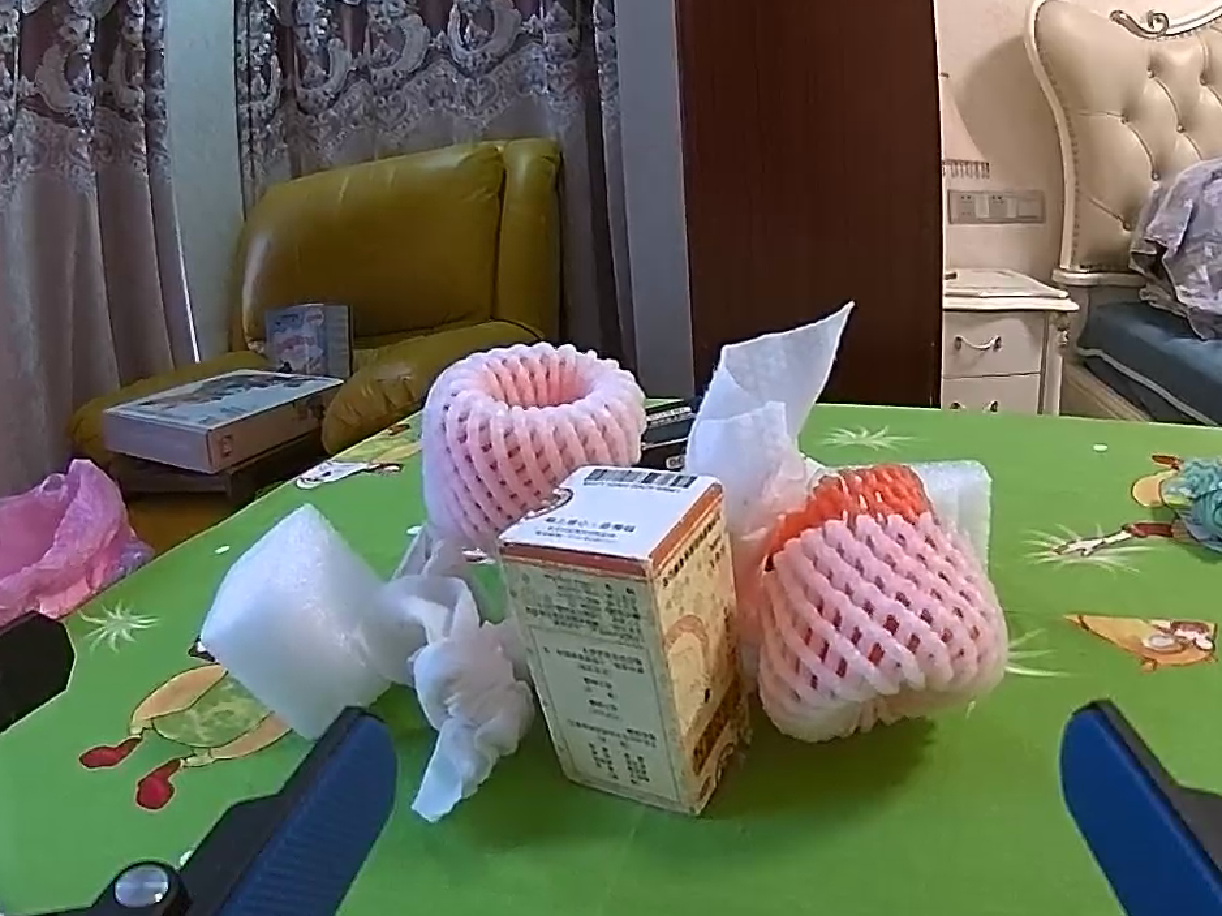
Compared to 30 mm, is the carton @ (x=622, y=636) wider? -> yep
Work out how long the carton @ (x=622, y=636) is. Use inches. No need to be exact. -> Somewhere around 4 in.
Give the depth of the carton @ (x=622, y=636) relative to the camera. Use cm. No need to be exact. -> It's roughly 22 cm from the lens.
